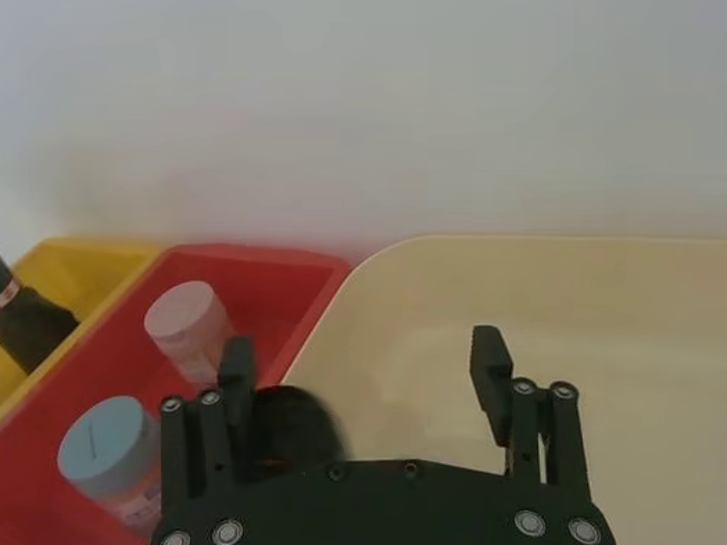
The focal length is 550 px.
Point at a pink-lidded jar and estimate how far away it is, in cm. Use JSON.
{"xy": [189, 325], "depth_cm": 34.6}
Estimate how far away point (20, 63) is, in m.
0.419
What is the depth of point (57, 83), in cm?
41.9
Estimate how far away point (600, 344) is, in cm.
32.2
